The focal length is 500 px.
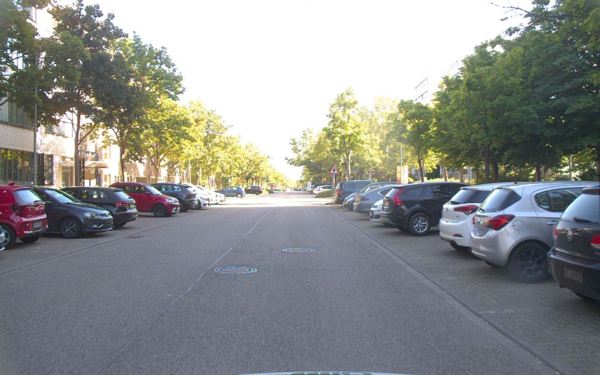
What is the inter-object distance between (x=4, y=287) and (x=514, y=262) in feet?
25.7

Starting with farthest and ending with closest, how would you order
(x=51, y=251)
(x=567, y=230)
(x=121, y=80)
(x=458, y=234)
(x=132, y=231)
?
(x=121, y=80)
(x=132, y=231)
(x=51, y=251)
(x=458, y=234)
(x=567, y=230)

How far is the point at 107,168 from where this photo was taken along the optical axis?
40.7 meters

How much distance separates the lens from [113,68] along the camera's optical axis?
27.2 meters

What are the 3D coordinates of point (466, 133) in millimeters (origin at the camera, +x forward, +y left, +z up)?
(25016, -7998, 2398)

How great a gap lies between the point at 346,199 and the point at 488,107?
10724 mm

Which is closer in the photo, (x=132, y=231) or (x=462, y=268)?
(x=462, y=268)

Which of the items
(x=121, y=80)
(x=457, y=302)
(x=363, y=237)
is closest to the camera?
(x=457, y=302)

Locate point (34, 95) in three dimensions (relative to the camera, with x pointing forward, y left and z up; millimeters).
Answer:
(24733, 13260, 4153)

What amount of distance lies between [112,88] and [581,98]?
22490mm

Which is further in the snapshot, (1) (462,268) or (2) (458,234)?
(2) (458,234)

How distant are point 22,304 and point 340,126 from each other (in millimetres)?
36183

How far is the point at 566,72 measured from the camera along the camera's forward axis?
23.1m

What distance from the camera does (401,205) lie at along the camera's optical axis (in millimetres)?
14971

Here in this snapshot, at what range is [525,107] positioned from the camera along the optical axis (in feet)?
71.6

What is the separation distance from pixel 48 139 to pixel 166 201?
17.0 m

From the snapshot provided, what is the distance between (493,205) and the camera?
8.87 meters

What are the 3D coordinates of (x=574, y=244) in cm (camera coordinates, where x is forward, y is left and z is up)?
(579, -310, -66)

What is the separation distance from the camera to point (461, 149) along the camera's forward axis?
34.4 metres

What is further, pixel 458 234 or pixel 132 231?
pixel 132 231

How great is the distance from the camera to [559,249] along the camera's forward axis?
6.24 m

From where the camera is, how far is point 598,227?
5459 millimetres

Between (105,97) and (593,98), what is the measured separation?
26101 millimetres
